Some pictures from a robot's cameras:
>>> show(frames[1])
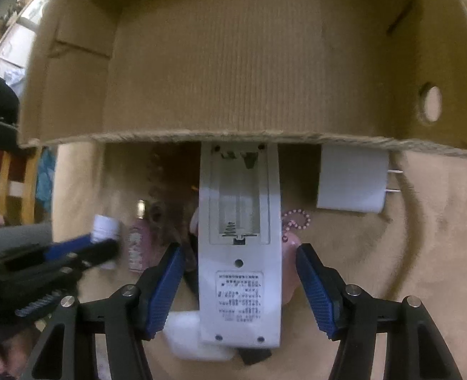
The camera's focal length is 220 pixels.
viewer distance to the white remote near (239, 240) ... 11cm
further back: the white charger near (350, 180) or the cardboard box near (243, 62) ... The cardboard box
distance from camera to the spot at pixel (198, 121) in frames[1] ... 17cm
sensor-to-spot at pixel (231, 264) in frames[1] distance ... 11cm
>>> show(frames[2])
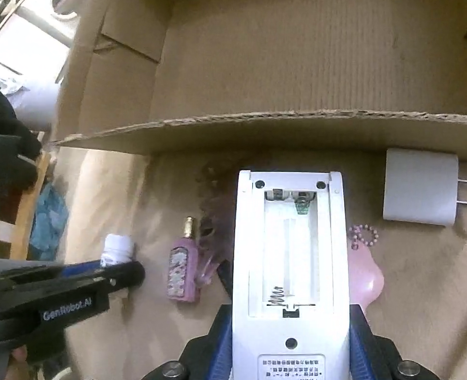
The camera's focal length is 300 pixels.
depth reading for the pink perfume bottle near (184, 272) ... 20cm
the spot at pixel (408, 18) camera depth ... 17cm
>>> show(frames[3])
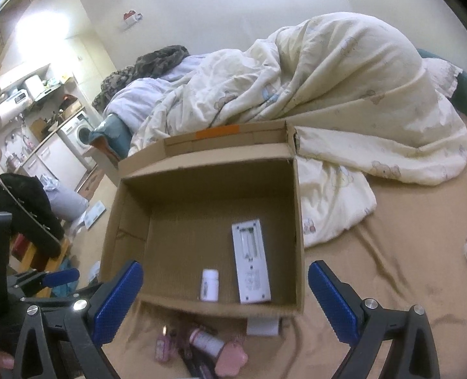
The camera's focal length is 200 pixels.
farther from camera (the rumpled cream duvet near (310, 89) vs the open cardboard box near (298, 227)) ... The rumpled cream duvet
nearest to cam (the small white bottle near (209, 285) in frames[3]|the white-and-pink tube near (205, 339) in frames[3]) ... The white-and-pink tube
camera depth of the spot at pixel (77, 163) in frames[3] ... 212cm
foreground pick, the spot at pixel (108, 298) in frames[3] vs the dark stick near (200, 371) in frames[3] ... The spot at pixel (108, 298) in frames[3]
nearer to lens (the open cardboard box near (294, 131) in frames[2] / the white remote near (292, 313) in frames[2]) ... The white remote
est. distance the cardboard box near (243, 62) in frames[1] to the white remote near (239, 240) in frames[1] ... 13cm
